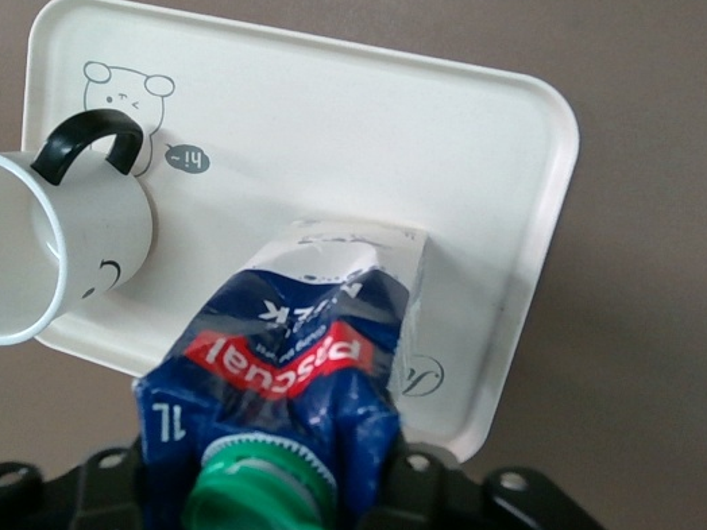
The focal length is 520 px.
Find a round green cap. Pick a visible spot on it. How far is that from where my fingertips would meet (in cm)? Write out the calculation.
Where the fingertips would meet: at (283, 417), depth: about 16.4 cm
Round green cap: at (262, 494), depth: about 9.9 cm
Forward = object depth - fingertip depth = 9.9 - 16.4 = -6.5 cm
Right of the fingertips: about 0.0 cm
Down from the fingertips: about -0.9 cm
Distance = sqrt(forward^2 + right^2 + down^2) = sqrt((-6.5)^2 + 0.0^2 + (-0.9)^2) = 6.6 cm
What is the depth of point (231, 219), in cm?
30.6
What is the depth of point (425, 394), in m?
0.300
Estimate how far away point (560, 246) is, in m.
0.270
